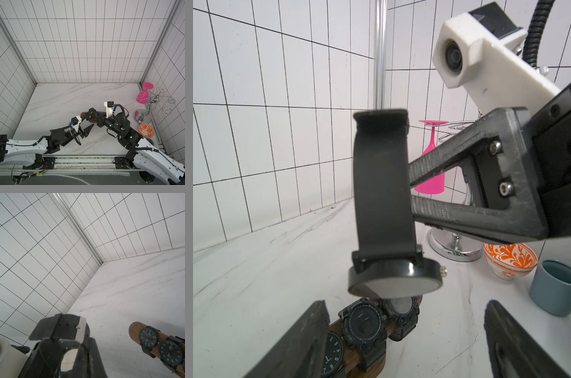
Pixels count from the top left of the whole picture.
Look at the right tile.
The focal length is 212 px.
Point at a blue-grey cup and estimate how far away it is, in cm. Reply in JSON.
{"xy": [556, 286], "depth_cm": 38.1}
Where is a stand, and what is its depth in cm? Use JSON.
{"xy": [339, 325], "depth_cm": 24.5}
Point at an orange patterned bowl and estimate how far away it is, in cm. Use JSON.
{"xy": [509, 259], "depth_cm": 44.9}
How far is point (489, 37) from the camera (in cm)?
13.0
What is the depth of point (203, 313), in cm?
33.6
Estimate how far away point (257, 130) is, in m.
0.542
